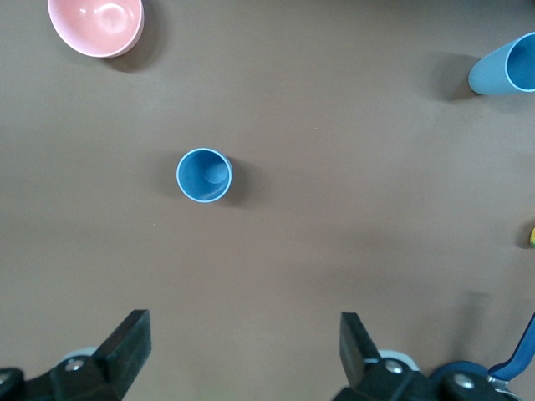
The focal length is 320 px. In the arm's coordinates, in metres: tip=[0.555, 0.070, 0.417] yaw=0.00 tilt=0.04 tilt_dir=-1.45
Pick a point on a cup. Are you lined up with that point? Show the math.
Cup: at (205, 169)
Going straight down, the gripper lands at: (260, 199)
Gap right in the image ≈ -0.096 m
Gap up in the image ≈ 0.056 m
Image right, in the arm's axes = (cos(yaw), sin(yaw)) = (cos(0.00), sin(0.00)) = (1.000, 0.000)
Image up, in the arm's axes = (-sin(yaw), cos(yaw)) = (0.000, 1.000)
Move = gap right * image right + gap up * image up = -0.096 * (1.000, 0.000) + 0.056 * (0.000, 1.000) = (-0.096, 0.056) m
Goal = tip + move = (0.555, 0.070) + (-0.096, 0.056) = (0.459, 0.126) m
Distance to move = sqrt((-0.096)^2 + 0.056^2) = 0.111 m
Lined up (within 0.02 m)? 0.111 >= 0.02, so no
